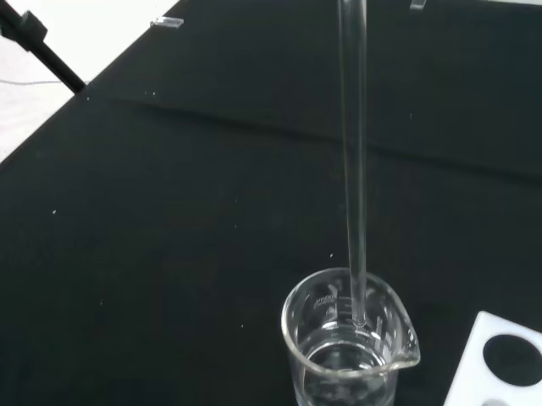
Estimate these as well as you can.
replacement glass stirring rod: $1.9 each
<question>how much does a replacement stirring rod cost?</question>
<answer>$1.9 each</answer>
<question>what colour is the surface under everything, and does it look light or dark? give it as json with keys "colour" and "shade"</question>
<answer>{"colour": "black", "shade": "dark"}</answer>
<question>Depth to the point located at (343, 364), please. (in mm) Roughly is fine. Leave out the unit.</question>
<answer>348</answer>
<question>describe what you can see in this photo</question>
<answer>a clear glass beaker with a pouring spout sits near the bottom of the view, with a long transparent rod reaching down into it. part of a white piece with a round hole shows at the lower right, and a black bar pokes in at the top left. everything is over a dark surface with a few small specks on it.</answer>
<question>Need depth of the spot at (336, 76) from the camera. (in mm) Roughly is fine. Leave out the unit.</question>
<answer>605</answer>
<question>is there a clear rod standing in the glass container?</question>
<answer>yes, a clear rod is dipping into it.</answer>
<question>What depth would a depth sensor at the camera report for the spot at (129, 394)? (in mm) Roughly is fine. Leave out the unit.</question>
<answer>360</answer>
